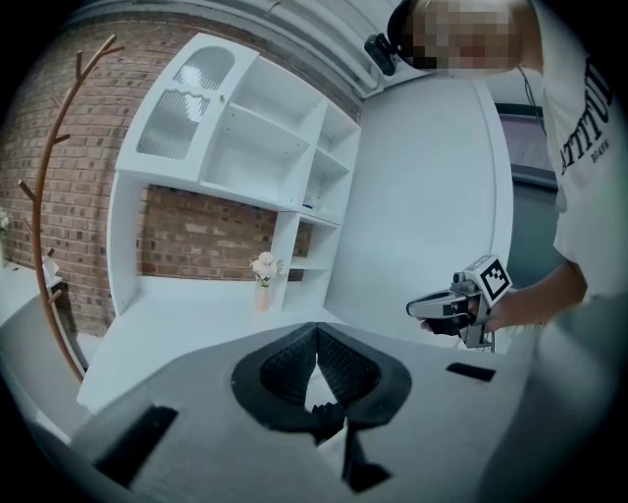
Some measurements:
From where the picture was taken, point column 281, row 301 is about 27.0 inches away.
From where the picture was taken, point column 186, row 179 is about 13.7 inches away.
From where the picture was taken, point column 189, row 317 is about 18.2 inches away.
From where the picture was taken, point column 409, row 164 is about 32.6 inches away.
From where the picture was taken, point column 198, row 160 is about 13.9 inches away.
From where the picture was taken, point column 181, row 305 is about 19.9 inches away.
